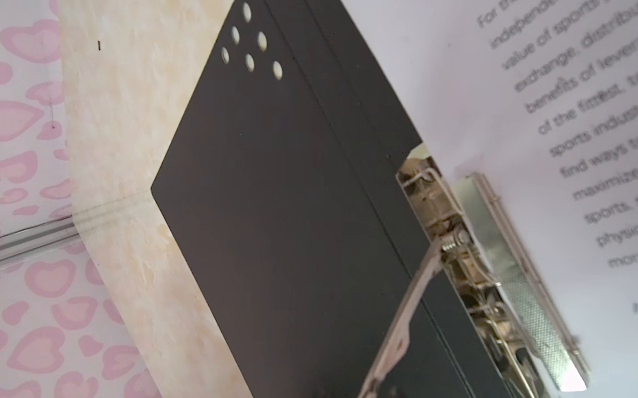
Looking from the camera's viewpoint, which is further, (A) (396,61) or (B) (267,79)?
(B) (267,79)

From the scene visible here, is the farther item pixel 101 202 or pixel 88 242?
pixel 88 242

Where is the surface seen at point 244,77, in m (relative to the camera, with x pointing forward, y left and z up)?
(0.196, 0.037, 0.058)

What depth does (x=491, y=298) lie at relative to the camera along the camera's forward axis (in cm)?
12.5

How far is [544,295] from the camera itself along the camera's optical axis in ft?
0.362

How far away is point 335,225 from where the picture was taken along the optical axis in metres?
0.177

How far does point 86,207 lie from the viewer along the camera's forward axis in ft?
1.920

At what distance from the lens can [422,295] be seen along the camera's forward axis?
148 millimetres

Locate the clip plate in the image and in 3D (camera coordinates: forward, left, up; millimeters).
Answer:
(518,303), at (118, -67, -33)

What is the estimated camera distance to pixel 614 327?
0.098m

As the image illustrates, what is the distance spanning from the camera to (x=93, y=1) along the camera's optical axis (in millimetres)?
316

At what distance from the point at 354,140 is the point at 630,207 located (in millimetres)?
94

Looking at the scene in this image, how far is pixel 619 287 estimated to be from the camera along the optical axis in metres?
0.094

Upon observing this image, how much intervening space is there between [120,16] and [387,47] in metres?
0.244

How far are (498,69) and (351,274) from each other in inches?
4.31

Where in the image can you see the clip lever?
(397, 332)

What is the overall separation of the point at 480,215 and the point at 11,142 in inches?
24.76

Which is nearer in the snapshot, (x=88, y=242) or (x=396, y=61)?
(x=396, y=61)

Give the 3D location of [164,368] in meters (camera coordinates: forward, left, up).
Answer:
(0.553, 0.216, -0.226)
